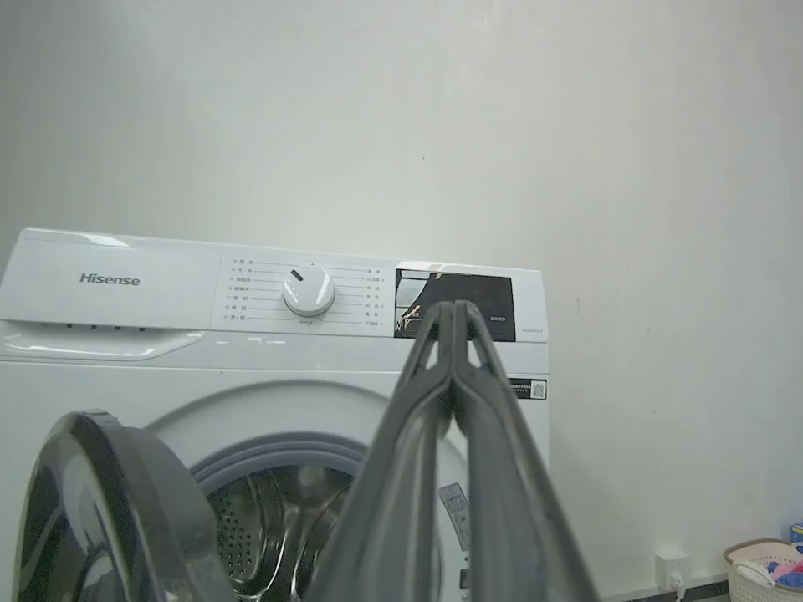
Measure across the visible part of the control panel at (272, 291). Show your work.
Real size ≈ 9.7 cm
Endpoints: (270, 333), (276, 248)
Size in pixels = √((276 - 270)² + (333 - 248)²) = 85 px
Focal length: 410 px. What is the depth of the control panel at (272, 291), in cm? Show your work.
Distance from the camera = focal length · real size / size in pixels = 410 · 9.7 / 85 = 46.8 cm
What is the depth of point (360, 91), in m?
1.069
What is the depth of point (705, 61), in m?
1.265
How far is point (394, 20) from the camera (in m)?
1.103
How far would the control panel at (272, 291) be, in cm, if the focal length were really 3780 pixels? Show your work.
Distance from the camera = focal length · real size / size in pixels = 3780 · 9.7 / 85 = 431.4 cm
